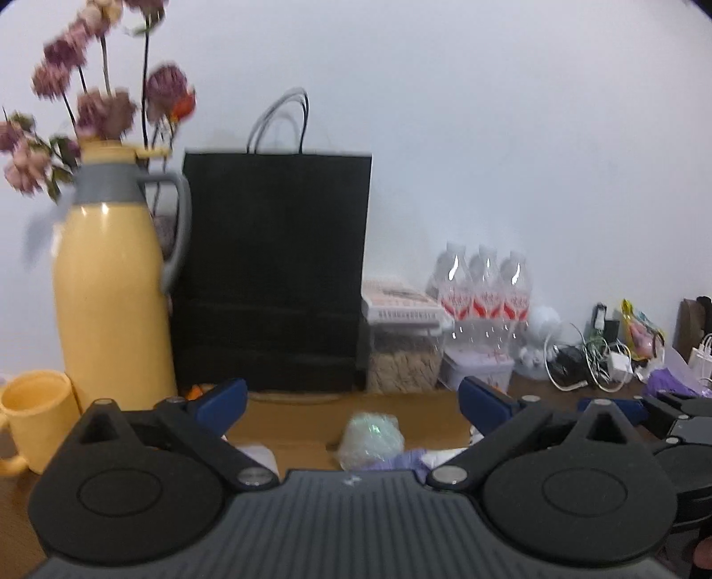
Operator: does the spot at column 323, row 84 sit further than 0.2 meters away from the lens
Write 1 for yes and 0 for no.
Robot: 1
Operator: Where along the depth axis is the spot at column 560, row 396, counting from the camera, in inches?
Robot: Approximately 19 inches.
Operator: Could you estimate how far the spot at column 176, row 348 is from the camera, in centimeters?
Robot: The depth is 42 centimeters.
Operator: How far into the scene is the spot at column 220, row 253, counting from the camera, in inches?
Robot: About 16 inches.
